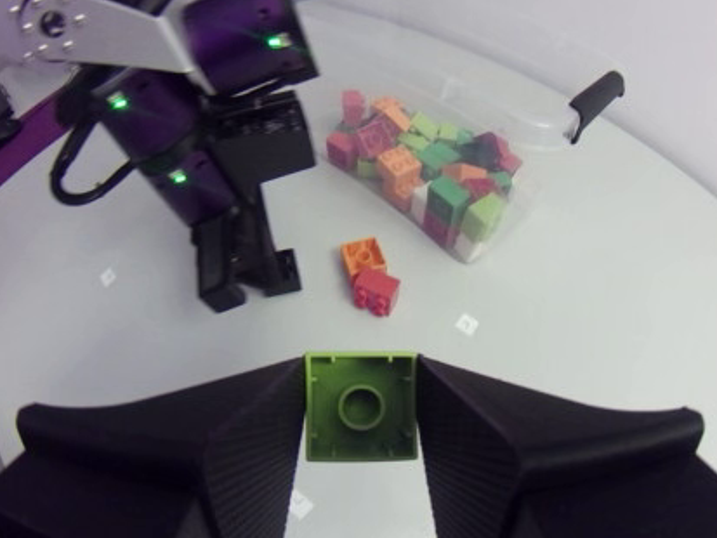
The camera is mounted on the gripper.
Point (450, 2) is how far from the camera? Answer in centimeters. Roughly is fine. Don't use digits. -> thirty-three centimetres
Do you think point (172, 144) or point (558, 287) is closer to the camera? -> point (172, 144)
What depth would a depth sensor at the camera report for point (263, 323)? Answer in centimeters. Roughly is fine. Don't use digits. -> thirty-two centimetres
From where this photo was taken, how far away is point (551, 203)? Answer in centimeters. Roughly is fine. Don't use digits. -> forty centimetres
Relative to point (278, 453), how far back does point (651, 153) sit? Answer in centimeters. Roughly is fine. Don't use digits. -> thirty-nine centimetres
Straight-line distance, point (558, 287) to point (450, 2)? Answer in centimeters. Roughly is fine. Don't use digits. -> thirty-one centimetres
